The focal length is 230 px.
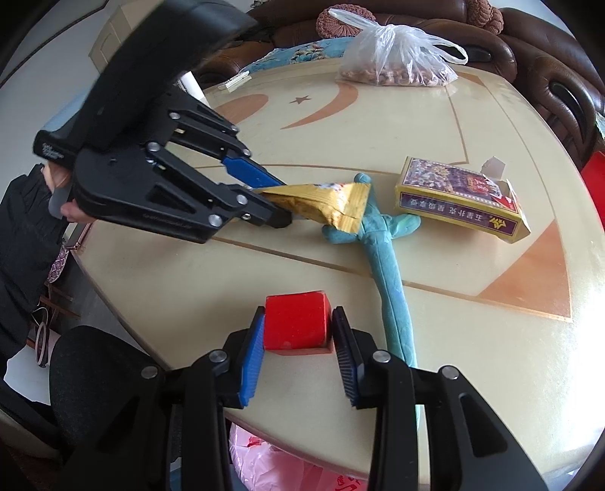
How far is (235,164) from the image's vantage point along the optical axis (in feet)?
0.512

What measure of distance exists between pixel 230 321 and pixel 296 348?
0.233 ft

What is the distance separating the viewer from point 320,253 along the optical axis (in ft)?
0.531

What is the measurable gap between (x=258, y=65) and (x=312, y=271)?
134.5 cm

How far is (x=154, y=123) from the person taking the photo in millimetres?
97

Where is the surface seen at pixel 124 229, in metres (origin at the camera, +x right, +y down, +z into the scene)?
(-0.264, -0.039, 0.277)

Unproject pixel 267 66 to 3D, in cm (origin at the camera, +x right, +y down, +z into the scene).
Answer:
(-17.1, -99.7, 92.0)

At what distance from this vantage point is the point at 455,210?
11.9cm

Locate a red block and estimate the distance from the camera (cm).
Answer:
(295, 321), 10.6 cm

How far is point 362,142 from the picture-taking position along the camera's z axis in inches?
8.68

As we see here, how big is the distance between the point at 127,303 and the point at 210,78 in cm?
153.6

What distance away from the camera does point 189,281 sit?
18.3 cm

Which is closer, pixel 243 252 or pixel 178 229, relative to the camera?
pixel 178 229

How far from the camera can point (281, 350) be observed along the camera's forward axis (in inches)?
4.03

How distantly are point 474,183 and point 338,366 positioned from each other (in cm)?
15.0

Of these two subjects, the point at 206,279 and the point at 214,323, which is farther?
the point at 206,279

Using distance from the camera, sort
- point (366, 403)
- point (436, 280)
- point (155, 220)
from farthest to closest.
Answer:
point (436, 280)
point (155, 220)
point (366, 403)

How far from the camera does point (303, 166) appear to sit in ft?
0.726
